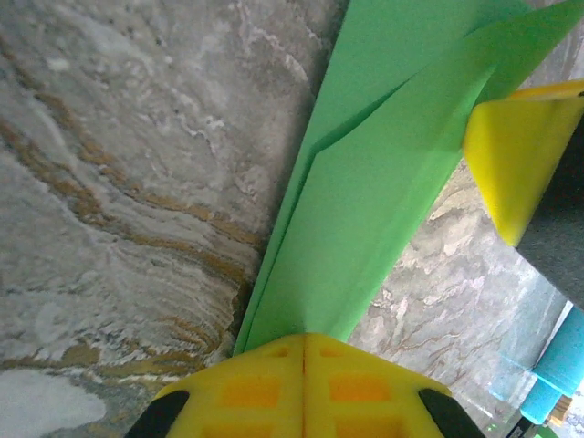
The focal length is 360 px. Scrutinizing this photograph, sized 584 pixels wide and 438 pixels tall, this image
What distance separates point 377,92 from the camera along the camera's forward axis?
0.078 metres

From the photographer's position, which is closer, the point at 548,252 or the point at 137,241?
the point at 137,241

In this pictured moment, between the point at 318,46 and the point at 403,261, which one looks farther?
the point at 403,261

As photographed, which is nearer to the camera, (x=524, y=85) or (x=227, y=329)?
(x=227, y=329)

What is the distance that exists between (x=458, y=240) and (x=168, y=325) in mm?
108

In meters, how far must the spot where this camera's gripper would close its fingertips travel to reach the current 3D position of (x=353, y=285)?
0.023

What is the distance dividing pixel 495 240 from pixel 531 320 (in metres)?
0.145

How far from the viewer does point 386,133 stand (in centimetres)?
8.3

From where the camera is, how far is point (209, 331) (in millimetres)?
73

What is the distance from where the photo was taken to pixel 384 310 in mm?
116

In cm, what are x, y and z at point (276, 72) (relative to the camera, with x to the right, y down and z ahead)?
(-0.3, -2.6, 6.3)

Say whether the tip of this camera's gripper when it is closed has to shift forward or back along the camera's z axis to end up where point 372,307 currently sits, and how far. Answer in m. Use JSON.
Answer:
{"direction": "forward", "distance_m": 0.018}

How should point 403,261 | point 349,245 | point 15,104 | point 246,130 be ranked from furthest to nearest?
1. point 403,261
2. point 349,245
3. point 246,130
4. point 15,104

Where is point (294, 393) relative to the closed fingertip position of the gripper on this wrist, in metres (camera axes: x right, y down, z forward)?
(-0.002, -0.005, -0.031)

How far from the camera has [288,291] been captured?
81mm

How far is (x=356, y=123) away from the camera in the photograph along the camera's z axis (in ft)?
0.253

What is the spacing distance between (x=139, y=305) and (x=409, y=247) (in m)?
0.081

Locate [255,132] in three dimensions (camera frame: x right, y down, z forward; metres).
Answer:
(-0.007, -0.016, 0.065)

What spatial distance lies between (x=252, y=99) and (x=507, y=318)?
0.219 metres

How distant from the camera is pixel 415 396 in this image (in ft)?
0.197

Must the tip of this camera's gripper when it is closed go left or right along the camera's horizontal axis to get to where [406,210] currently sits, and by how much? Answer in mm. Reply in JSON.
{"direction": "right", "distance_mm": 29}

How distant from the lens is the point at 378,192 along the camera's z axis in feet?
0.290

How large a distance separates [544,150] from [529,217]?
0.015 m

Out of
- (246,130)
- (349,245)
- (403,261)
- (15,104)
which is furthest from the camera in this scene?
(403,261)

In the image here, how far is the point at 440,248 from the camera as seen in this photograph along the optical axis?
126 millimetres

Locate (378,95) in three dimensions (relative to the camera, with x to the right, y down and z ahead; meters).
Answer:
(0.018, -0.027, 0.078)
